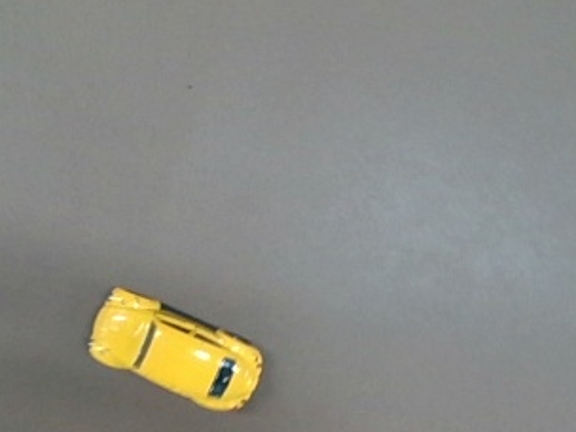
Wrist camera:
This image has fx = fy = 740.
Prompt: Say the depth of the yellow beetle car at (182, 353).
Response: Roughly 44.0 cm from the viewpoint.

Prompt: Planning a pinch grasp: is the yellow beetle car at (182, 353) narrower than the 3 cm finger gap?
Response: no

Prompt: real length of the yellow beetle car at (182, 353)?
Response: Around 10.5 cm long.

